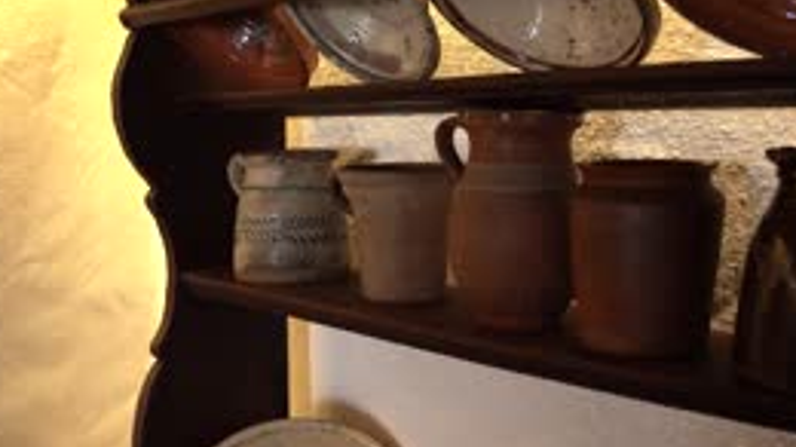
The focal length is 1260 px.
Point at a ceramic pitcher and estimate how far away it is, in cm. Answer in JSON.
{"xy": [509, 215], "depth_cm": 119.0}
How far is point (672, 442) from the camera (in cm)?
133.3
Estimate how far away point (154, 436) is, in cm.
171.3
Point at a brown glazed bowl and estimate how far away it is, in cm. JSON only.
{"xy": [231, 32], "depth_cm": 158.7}
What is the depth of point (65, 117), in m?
2.166
